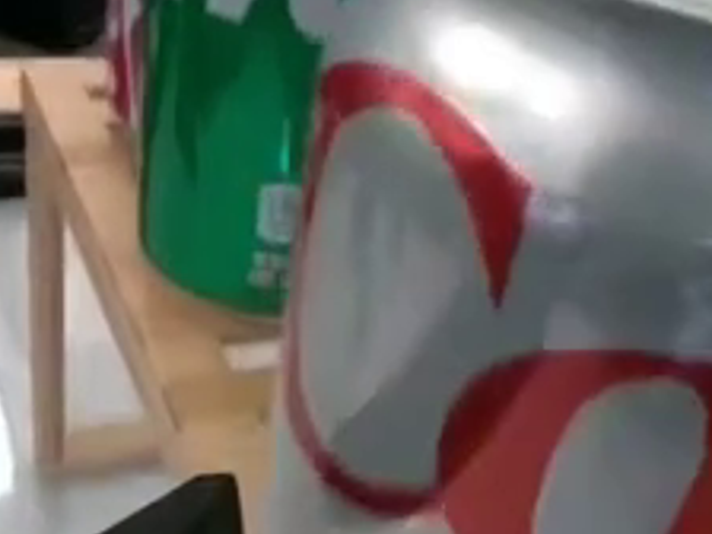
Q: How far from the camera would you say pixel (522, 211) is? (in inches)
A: 3.2
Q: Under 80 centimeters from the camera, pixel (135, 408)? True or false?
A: True
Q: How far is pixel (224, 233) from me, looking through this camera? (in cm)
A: 22.1
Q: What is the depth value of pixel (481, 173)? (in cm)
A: 8.2
